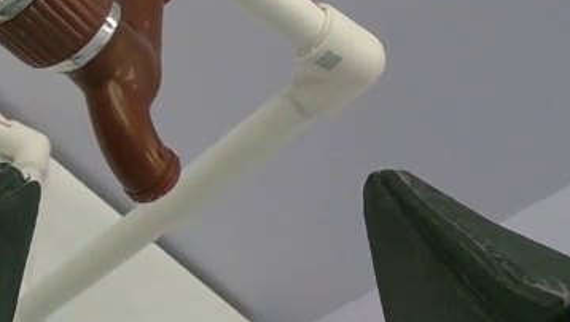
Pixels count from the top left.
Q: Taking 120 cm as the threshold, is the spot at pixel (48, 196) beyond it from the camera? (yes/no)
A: No
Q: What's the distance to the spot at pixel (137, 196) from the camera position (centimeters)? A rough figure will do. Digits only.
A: 21
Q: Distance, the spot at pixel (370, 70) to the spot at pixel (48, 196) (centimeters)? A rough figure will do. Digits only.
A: 42
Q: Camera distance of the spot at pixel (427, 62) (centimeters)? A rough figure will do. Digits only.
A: 61
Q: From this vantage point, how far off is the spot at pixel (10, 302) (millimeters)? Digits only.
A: 133
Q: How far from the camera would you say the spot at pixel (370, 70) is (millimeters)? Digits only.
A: 351
